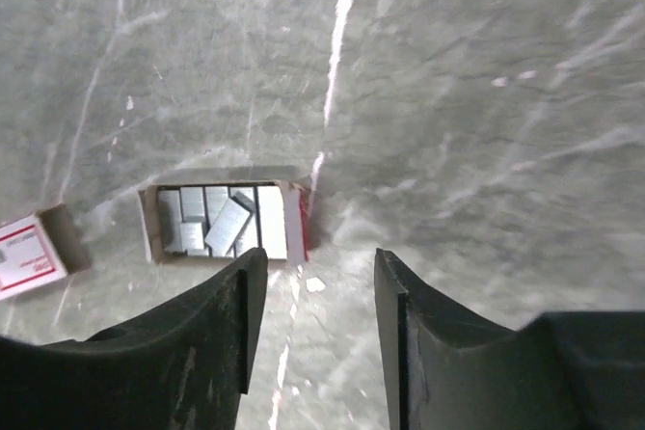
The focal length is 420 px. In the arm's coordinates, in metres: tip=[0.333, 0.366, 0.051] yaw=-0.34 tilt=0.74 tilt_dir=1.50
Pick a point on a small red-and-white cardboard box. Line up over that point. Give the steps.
Small red-and-white cardboard box: at (23, 255)
Where the gripper would land: (348, 231)
Offset right in the picture: about -0.172 m
Offset up in the picture: about -0.018 m
Picture right, in the arm's axes = (cos(yaw), sin(yaw)) = (cos(-0.34), sin(-0.34)) = (0.943, -0.333)
Picture up, in the arm's axes = (-sin(yaw), cos(yaw)) = (0.333, 0.943)
Move = offset right * picture right + offset up * picture up = -0.172 * (0.943, -0.333) + (-0.018) * (0.333, 0.943) = (-0.168, 0.040) m
New position = tip + move = (0.333, 0.366) + (-0.168, 0.040) = (0.165, 0.406) m
Length of the move = sqrt((-0.168)^2 + 0.040^2) = 0.173 m
Lined up already (within 0.02 m)? 0.173 >= 0.02, so no
